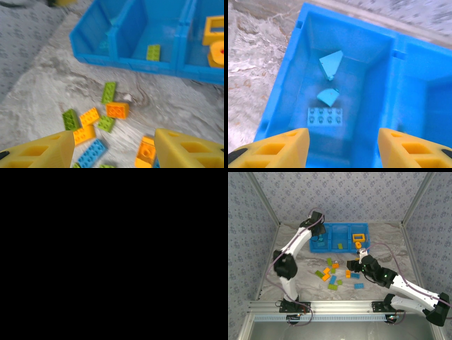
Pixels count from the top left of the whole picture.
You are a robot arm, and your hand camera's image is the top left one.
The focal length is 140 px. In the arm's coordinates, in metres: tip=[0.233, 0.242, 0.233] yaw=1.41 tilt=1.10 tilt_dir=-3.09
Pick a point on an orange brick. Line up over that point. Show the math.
Orange brick: pixel (117, 110)
Spot straight below the gripper: (158, 163)
Error right in the image ≈ -0.066 m
Error up in the image ≈ 0.109 m
Image right, in the arm's axes = (cos(yaw), sin(yaw)) = (cos(1.41), sin(1.41)) = (0.160, 0.987)
Image up, in the arm's axes = (-sin(yaw), cos(yaw)) = (-0.987, 0.160)
Move = error right × image right + error up × image up = -0.066 × (0.160, 0.987) + 0.109 × (-0.987, 0.160) = (-0.118, -0.048) m
Goal = tip + move = (0.233, 0.242) + (-0.118, -0.048) = (0.115, 0.194) m
Length of the move = √((-0.118)² + (-0.048)²) = 0.127 m
Lined up before the move (within 0.02 m)? 0.127 ≥ 0.02, so no
